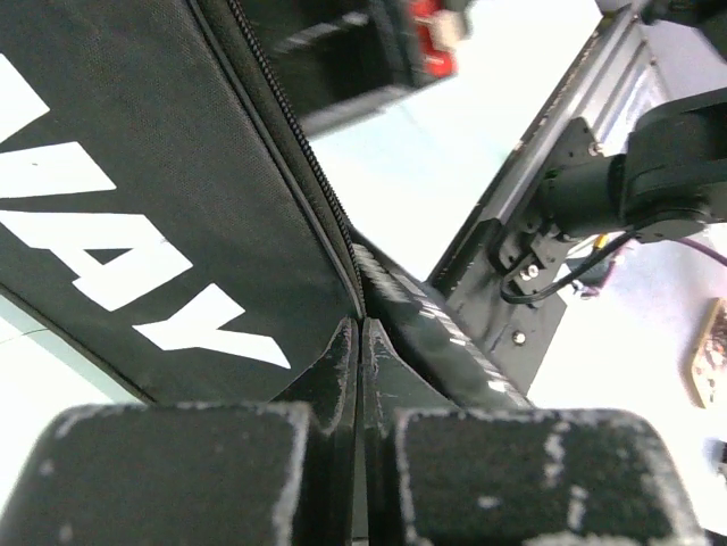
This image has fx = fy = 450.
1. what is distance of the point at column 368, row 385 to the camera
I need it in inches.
Roughly 3.6 inches.
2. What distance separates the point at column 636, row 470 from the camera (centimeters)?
Maybe 3.2 centimeters.
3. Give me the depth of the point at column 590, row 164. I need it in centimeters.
Roughly 36.6 centimeters.
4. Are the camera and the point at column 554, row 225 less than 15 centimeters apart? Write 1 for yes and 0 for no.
0
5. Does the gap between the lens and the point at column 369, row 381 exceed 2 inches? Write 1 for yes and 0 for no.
1
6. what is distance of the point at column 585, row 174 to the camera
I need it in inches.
Somewhere near 14.2 inches.
